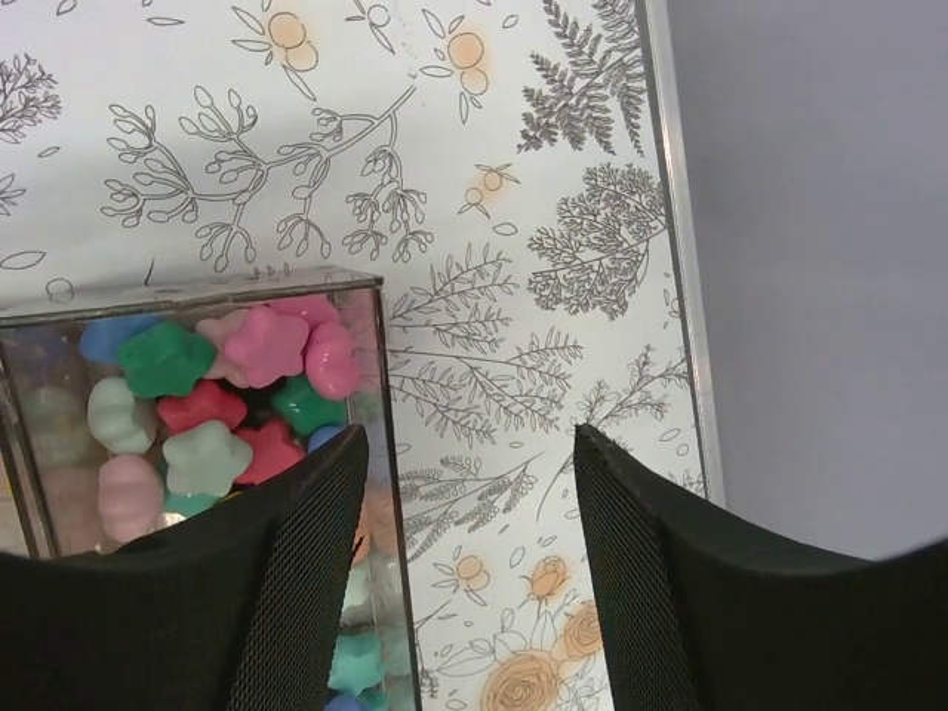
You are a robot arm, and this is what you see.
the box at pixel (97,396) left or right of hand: left
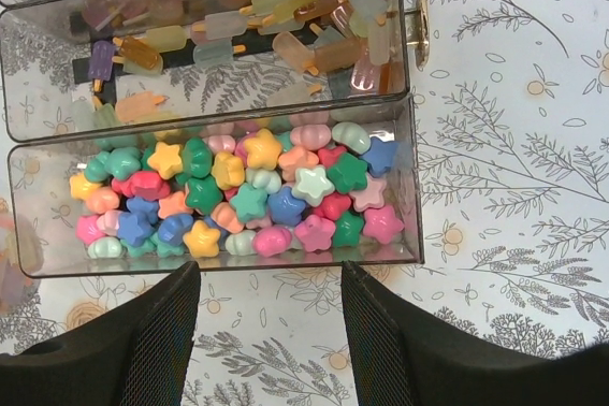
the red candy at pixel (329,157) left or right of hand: right
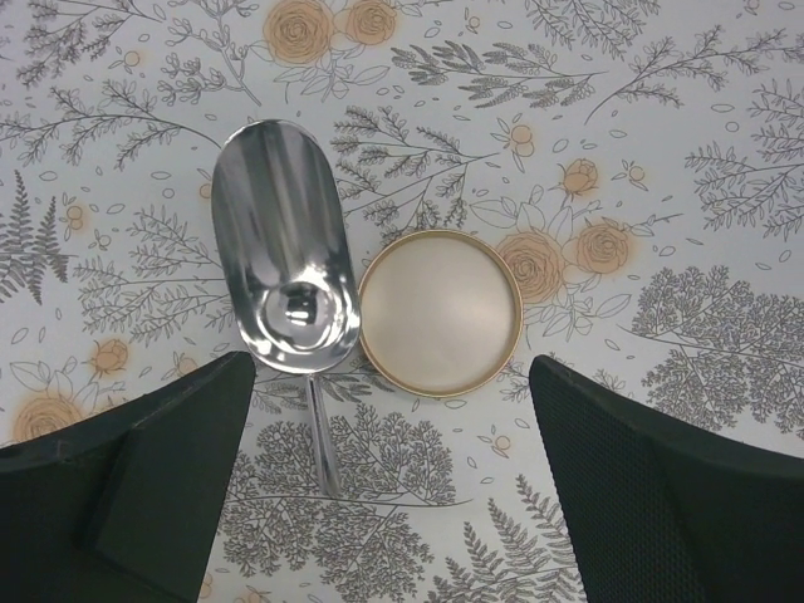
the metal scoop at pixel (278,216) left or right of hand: left
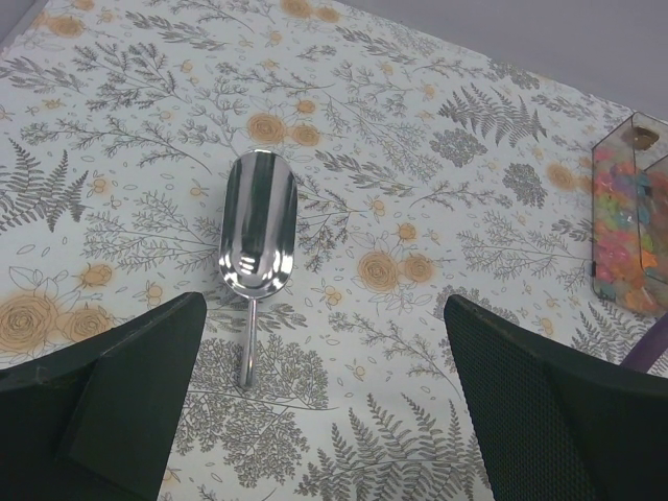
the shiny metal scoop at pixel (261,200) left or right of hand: left
